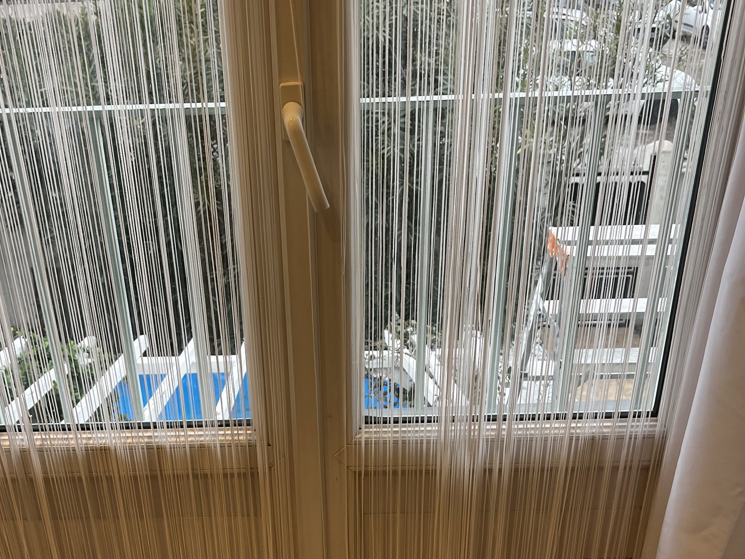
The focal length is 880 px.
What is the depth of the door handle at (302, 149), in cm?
109.4
